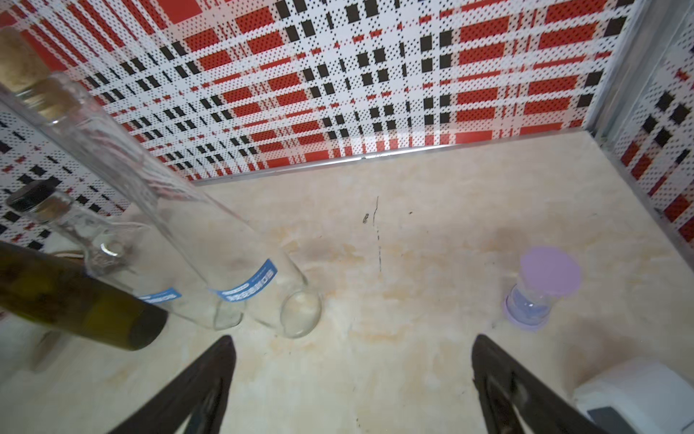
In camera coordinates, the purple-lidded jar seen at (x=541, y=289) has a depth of 212 millimeters.
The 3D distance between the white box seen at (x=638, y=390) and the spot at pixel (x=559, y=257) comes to 95 millimeters.
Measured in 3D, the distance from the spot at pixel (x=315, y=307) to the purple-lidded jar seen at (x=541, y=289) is 272 millimeters.
